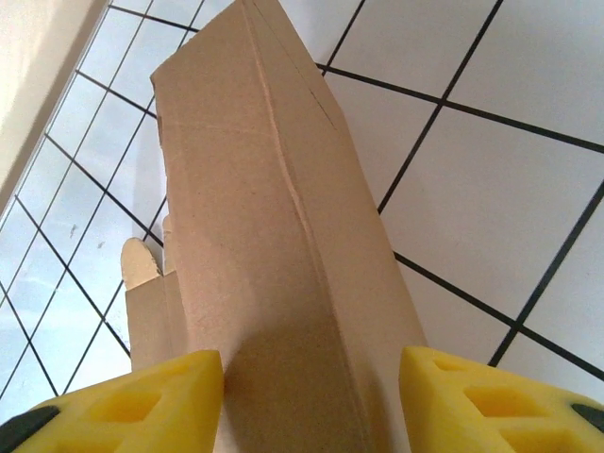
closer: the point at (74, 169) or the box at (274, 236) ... The box at (274, 236).
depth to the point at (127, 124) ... 42.2 centimeters.
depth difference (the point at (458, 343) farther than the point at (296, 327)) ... 12.0 centimeters.
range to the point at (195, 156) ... 11.3 centimeters.
